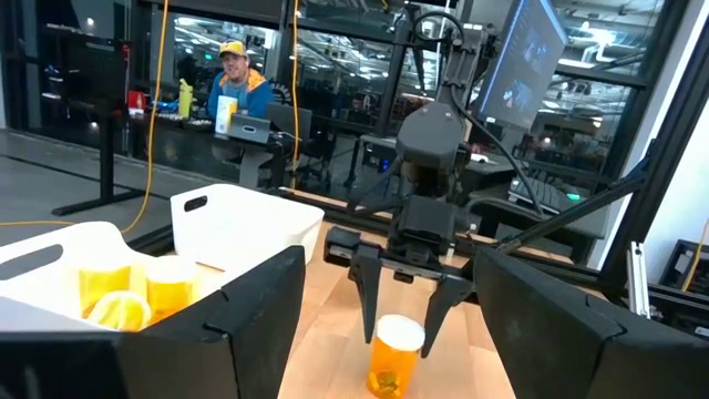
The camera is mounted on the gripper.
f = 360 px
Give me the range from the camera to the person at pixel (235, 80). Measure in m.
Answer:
Around 2.49 m.
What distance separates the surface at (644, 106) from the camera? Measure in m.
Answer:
Around 3.26 m.
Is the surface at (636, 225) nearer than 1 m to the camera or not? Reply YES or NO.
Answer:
YES.
